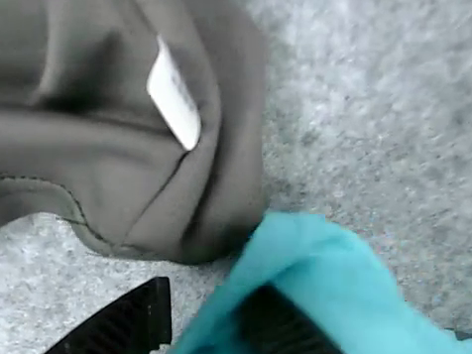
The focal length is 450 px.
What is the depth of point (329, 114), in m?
0.114
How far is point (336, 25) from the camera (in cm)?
10.4
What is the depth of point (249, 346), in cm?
10.2
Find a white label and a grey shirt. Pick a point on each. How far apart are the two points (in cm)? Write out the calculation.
White label: pixel (174, 92), depth ≈ 7.6 cm
Grey shirt: pixel (30, 114), depth ≈ 8.2 cm
Offset across the image ≈ 2.6 cm
Depth offset = 8.2 - 7.6 = 0.6 cm
Total distance = sqrt(offset across the image^2 + depth offset^2) = sqrt(2.6^2 + 0.6^2) = 2.7 cm
